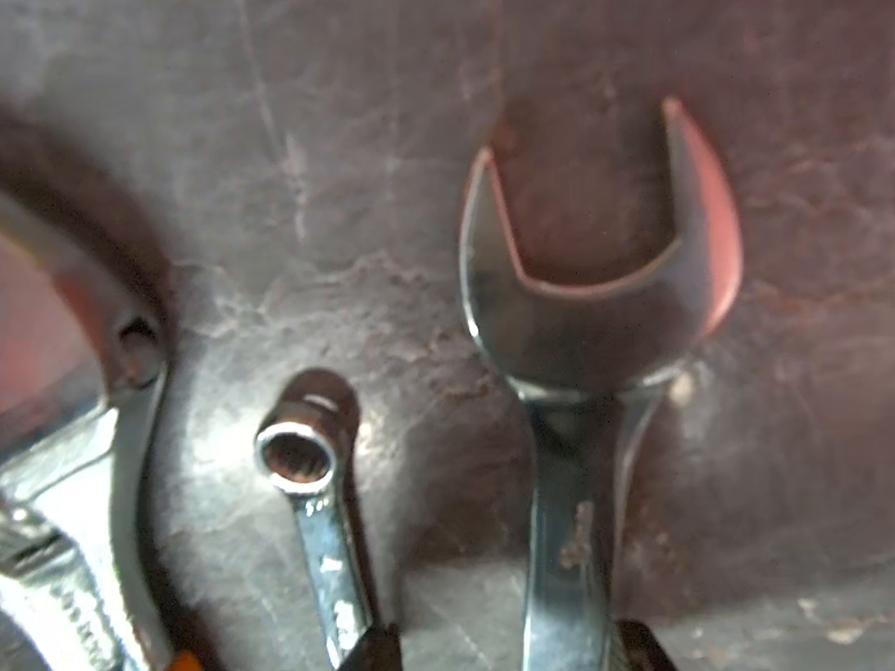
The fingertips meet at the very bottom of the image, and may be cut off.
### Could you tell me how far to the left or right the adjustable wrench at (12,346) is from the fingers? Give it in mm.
left 59

